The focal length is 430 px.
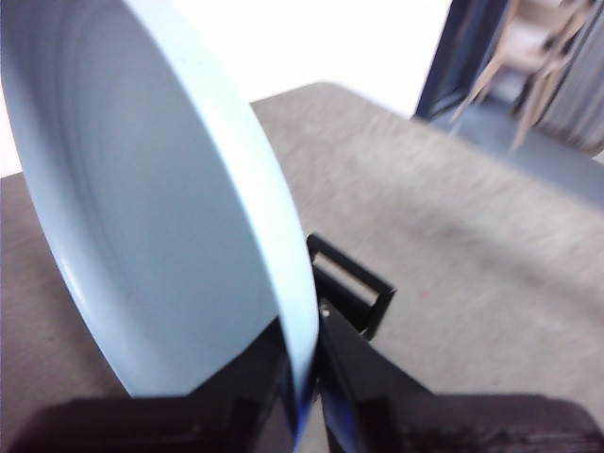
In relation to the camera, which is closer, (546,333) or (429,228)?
(546,333)

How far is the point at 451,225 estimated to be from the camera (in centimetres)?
70.4

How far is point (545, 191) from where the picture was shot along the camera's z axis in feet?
2.759

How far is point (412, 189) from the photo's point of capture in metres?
0.767

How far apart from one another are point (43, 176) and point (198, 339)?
108mm

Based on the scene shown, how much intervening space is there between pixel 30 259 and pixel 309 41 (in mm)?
668

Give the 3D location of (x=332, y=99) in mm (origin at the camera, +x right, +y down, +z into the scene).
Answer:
(55, -298, 1000)

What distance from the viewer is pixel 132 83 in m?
0.138

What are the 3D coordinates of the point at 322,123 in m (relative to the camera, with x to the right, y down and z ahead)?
(0.027, -0.218, 0.898)

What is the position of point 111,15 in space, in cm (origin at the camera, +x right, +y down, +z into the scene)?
(-5.8, -6.2, 12.6)

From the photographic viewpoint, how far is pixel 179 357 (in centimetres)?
19.1

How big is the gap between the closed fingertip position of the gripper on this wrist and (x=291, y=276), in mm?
44

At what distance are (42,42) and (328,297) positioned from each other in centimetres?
39.3

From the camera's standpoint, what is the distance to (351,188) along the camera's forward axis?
28.97 inches

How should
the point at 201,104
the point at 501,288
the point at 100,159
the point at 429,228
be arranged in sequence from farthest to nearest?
the point at 429,228 > the point at 501,288 > the point at 100,159 > the point at 201,104

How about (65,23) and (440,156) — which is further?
(440,156)

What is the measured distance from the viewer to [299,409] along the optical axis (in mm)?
105

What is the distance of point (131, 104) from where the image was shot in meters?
0.144

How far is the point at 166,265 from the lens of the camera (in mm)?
178

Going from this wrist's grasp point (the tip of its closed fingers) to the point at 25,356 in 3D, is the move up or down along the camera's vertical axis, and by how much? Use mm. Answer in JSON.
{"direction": "down", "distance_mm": 99}

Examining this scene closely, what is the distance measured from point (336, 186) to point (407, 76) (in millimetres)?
742

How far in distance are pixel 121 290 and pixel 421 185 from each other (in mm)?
652

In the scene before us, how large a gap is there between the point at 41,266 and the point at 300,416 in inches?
19.96

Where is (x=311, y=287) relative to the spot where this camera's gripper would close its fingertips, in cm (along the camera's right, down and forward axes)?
(0.1, -1.3, -3.2)

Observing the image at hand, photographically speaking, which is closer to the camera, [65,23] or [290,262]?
[290,262]

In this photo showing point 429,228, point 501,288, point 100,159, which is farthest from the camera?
point 429,228

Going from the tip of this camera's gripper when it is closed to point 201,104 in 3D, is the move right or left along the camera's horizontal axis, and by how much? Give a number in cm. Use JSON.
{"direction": "left", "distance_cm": 2.0}
